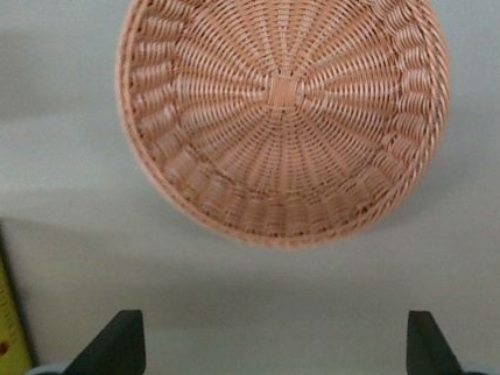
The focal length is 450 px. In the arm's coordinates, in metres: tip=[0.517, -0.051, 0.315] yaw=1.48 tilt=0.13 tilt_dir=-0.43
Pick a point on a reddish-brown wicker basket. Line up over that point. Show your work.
Reddish-brown wicker basket: at (283, 77)
Where the gripper would land: (311, 141)
Error right in the picture ≈ -0.025 m
Error up in the picture ≈ 0.064 m
Picture right, in the arm's axes = (cos(yaw), sin(yaw)) = (cos(1.48), sin(1.48)) = (0.091, 0.996)
Picture up, in the arm's axes = (-sin(yaw), cos(yaw)) = (-0.996, 0.091)
Move = error right × picture right + error up × picture up = -0.025 × (0.091, 0.996) + 0.064 × (-0.996, 0.091) = (-0.066, -0.019) m
New position = tip + move = (0.517, -0.051) + (-0.066, -0.019) = (0.451, -0.070) m
Distance to move = √((-0.066)² + (-0.019)²) = 0.069 m
Lined up to begin with (within 0.02 m)? 0.069 ≥ 0.02, so no
